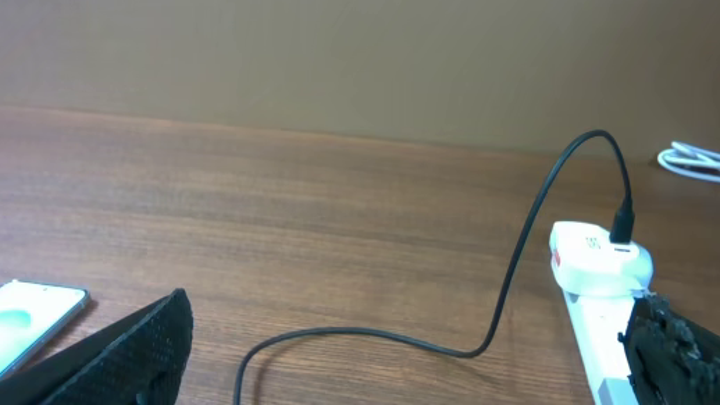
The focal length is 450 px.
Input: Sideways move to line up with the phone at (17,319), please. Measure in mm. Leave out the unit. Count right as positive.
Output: -269
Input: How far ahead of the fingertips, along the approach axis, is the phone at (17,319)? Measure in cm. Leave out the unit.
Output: 15.7
